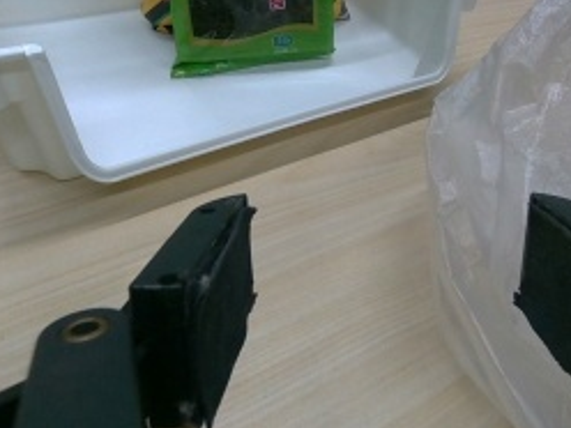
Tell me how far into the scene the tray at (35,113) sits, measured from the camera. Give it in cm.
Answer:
22.2 centimeters
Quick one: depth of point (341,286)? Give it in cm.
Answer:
23.1 centimeters
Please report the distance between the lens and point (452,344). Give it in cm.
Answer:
20.9 centimeters
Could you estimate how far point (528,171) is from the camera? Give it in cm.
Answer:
15.0 centimeters
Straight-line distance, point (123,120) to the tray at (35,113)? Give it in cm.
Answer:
7.9 centimeters
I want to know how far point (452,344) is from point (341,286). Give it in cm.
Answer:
5.5 centimeters
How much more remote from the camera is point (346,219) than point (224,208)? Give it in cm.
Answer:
16.2 centimeters
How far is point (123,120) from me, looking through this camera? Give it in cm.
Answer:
30.0 centimeters
